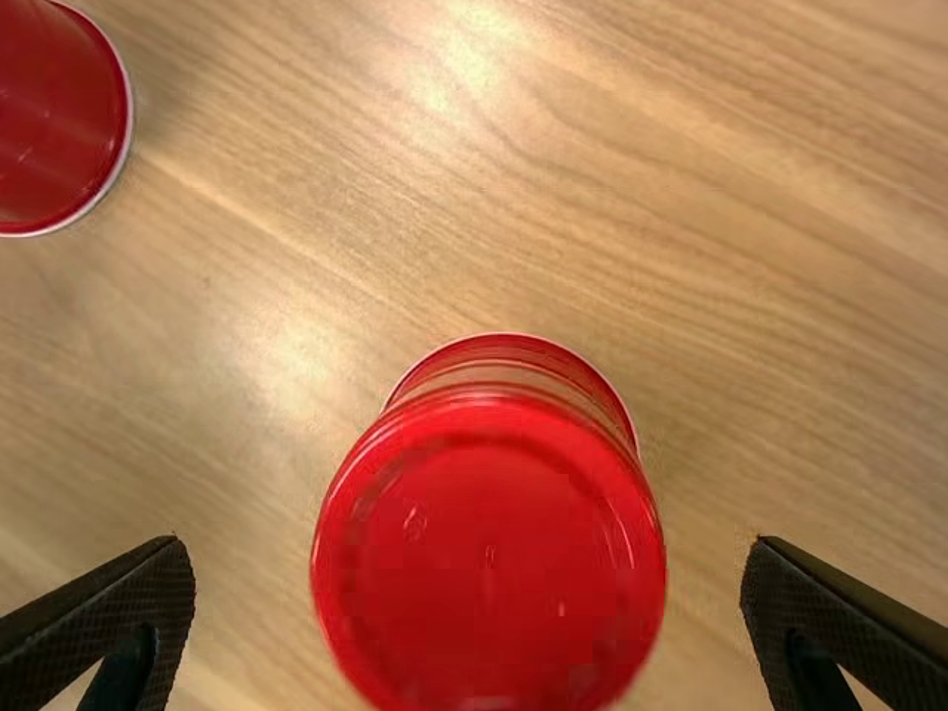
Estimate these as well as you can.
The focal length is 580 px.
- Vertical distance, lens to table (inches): 8.3
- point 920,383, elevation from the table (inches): 0.0
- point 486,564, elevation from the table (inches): 4.5
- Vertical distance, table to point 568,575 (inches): 4.5
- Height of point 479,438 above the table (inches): 4.5
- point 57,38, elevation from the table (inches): 1.0
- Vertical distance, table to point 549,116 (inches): 0.0
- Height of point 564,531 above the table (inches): 4.5
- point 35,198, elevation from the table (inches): 0.6
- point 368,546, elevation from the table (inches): 4.4
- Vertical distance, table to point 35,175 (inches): 0.9
